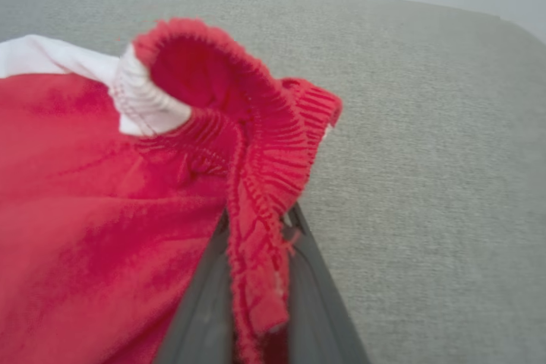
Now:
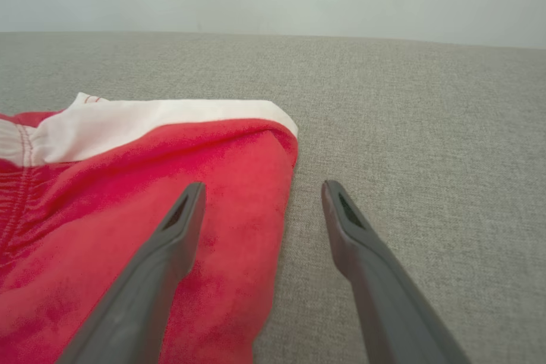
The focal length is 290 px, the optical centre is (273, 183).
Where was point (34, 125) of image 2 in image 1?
moved
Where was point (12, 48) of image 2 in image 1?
out of view
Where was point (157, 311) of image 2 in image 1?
on the gripper
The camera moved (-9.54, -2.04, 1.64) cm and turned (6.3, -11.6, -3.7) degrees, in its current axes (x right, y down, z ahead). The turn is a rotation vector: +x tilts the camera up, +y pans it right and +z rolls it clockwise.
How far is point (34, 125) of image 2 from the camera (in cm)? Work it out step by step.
In image 1: it moved, so can't triangulate
Estimated depth ≈ 14.3 cm
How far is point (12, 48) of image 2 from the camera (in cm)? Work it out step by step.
In image 1: out of view, so can't triangulate
Estimated depth ≈ 31.7 cm
